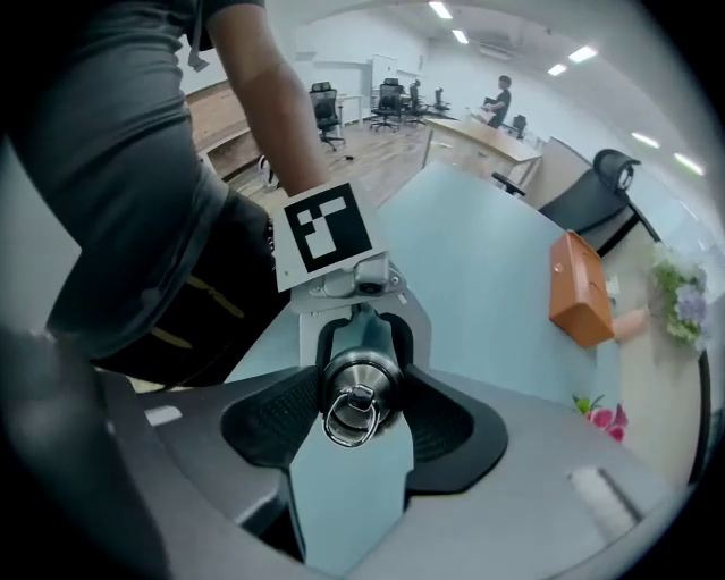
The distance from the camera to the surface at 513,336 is 9.0 inches.
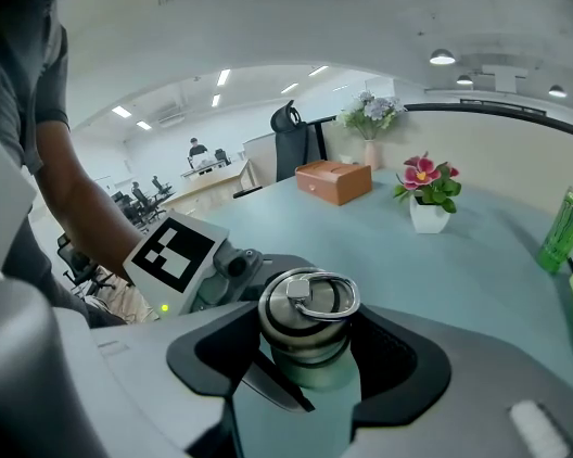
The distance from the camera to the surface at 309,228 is 15.6 inches.
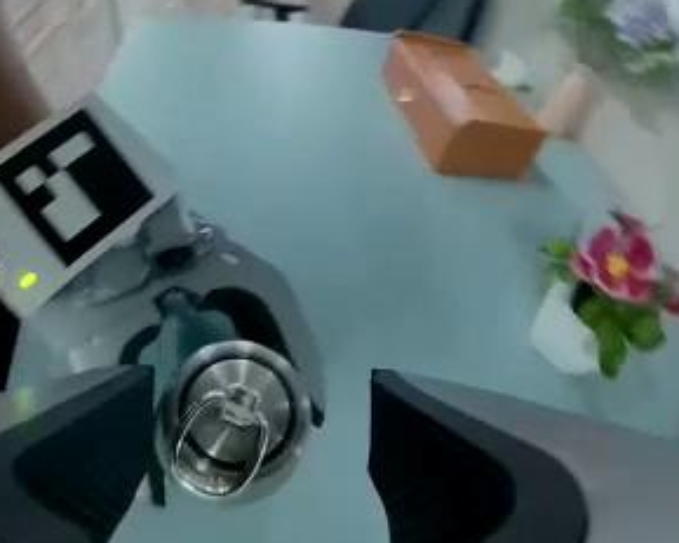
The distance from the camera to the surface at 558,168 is 21.6 inches.
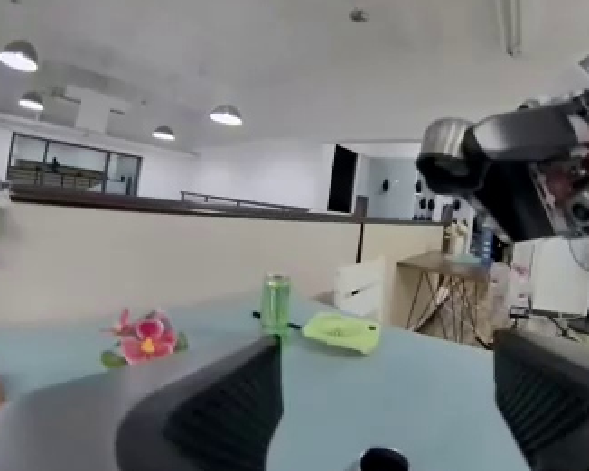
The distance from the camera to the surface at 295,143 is 200.3 inches.
